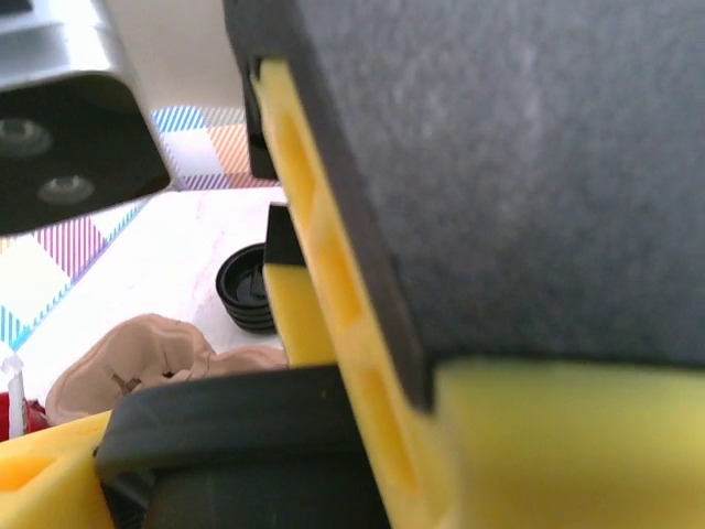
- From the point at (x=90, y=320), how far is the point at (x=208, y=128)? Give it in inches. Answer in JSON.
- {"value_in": 14.3}
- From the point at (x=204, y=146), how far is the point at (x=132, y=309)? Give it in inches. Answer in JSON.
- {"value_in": 13.4}
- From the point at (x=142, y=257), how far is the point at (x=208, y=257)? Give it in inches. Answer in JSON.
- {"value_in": 4.2}
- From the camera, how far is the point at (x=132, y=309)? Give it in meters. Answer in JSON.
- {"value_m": 0.525}
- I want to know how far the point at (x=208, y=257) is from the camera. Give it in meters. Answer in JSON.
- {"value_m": 0.574}
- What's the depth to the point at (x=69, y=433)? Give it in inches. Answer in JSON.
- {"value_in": 3.0}
